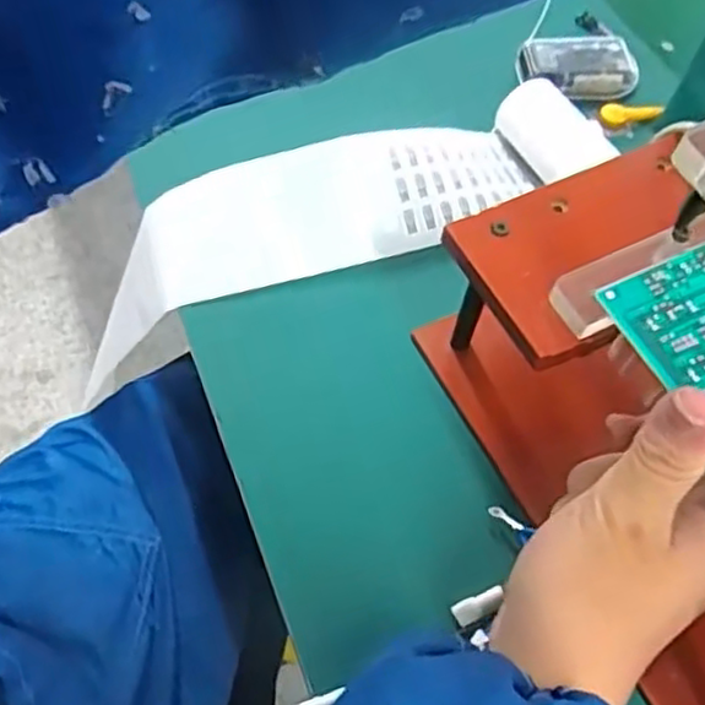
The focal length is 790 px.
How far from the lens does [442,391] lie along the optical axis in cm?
40.3

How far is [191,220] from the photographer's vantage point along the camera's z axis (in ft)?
1.43

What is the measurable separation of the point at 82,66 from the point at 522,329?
0.20 m

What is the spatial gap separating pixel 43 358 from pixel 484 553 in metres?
1.01

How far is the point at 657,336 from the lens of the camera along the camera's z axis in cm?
27.9

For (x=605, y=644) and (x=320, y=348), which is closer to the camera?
(x=605, y=644)

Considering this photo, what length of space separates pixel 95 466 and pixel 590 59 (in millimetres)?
417

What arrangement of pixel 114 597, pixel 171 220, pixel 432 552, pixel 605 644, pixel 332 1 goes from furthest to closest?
pixel 114 597 → pixel 171 220 → pixel 432 552 → pixel 605 644 → pixel 332 1

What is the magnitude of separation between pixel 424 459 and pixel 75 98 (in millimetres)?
285

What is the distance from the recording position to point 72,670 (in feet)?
1.42

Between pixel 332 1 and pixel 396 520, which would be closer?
pixel 332 1

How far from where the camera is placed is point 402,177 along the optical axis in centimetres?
41.6

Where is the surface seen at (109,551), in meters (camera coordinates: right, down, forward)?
(-0.156, 0.126, 0.495)

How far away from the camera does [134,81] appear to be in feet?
0.46

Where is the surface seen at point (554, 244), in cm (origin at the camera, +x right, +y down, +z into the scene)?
(8.1, -4.4, 32.3)

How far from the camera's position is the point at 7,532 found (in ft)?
1.65

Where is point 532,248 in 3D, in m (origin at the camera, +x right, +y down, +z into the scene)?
(0.072, -0.042, 0.321)

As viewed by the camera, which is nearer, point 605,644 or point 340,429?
point 605,644

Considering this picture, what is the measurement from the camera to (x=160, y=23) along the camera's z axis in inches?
5.23

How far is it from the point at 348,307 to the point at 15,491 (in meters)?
0.29

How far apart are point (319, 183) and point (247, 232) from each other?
52 mm

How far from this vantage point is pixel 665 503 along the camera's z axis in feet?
0.88

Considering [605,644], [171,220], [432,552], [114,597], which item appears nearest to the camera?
[605,644]
